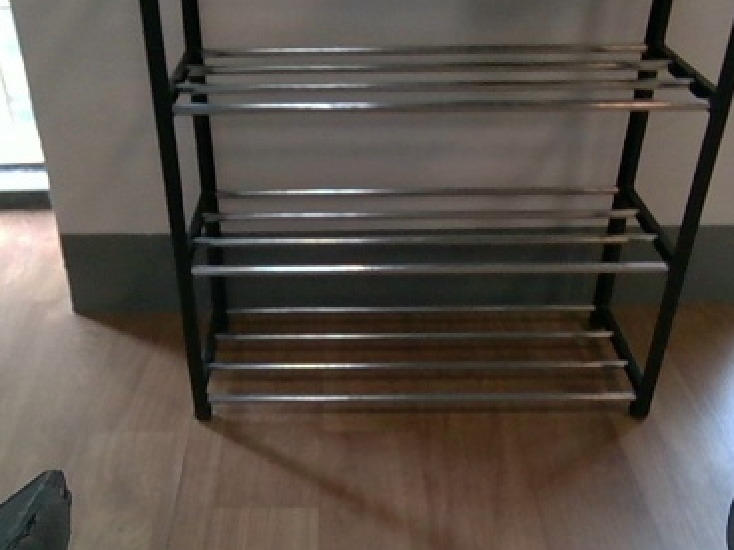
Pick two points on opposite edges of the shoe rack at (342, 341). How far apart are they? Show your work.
Physical size ~ 50.3 cm
Opposite edges: (156, 126), (725, 126)
Apparent size = 725 - 156 = 569 px
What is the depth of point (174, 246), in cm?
79.9
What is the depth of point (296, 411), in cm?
90.2
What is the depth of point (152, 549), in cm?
73.6
